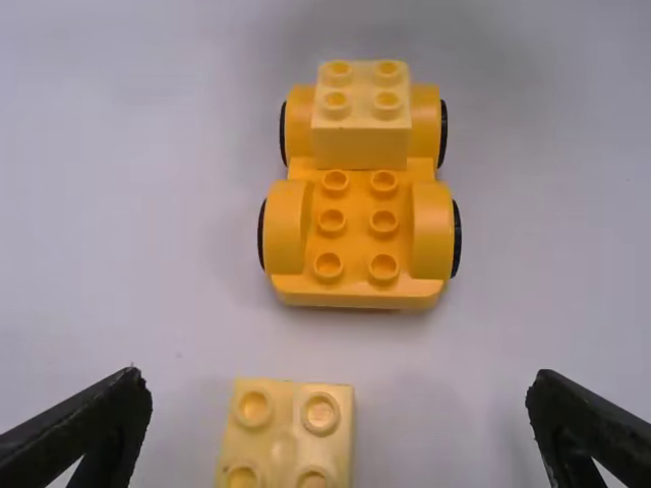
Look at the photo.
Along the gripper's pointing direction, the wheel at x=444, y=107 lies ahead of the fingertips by 8 cm.
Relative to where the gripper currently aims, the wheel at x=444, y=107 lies 4 cm right and 6 cm up.
